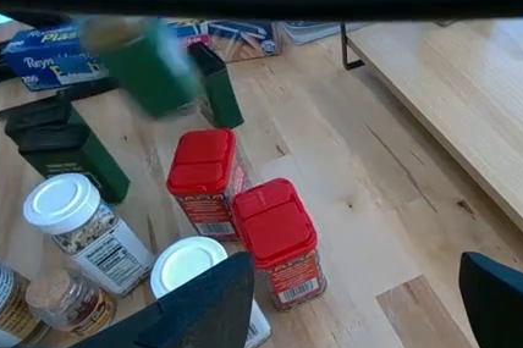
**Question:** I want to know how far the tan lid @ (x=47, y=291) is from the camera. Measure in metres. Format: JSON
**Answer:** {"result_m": 0.277}

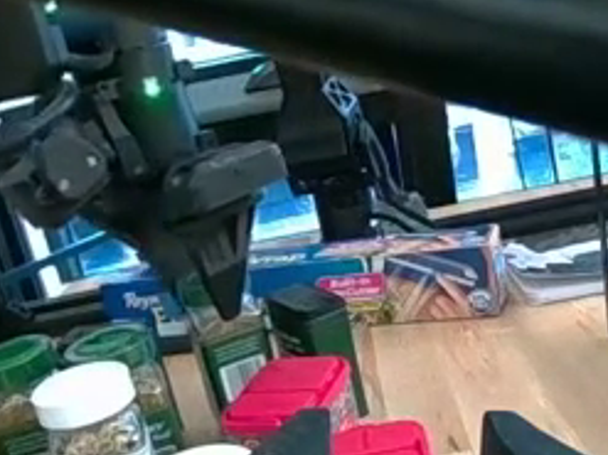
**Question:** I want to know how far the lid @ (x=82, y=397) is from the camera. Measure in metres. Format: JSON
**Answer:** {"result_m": 0.345}

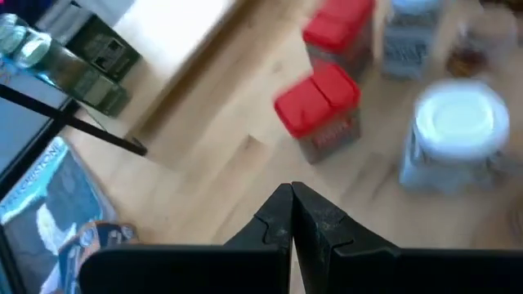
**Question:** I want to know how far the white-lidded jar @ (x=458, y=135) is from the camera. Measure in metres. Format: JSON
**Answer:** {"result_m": 0.147}

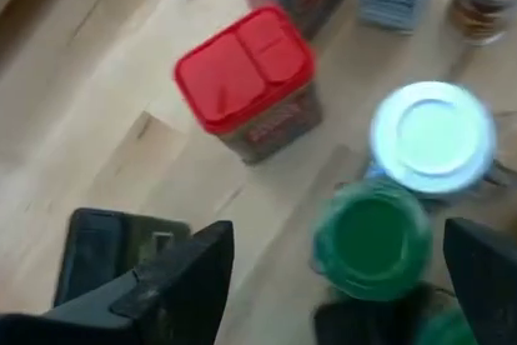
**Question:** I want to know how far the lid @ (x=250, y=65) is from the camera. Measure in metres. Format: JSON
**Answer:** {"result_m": 0.196}

